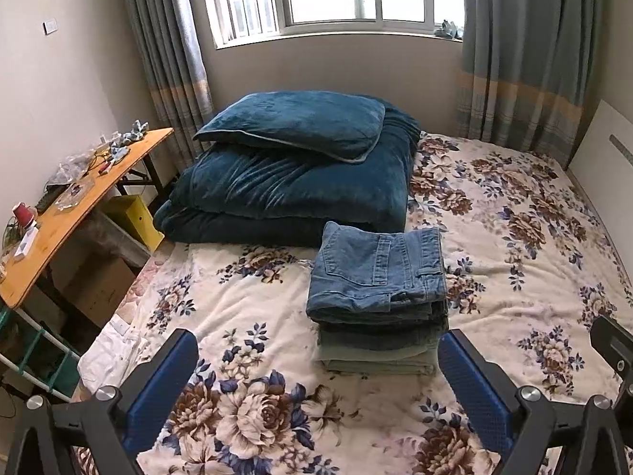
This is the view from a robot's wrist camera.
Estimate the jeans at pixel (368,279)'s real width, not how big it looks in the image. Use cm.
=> 25.7
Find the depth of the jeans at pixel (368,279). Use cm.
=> 56.8
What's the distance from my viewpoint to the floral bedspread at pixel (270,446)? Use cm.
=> 50.9
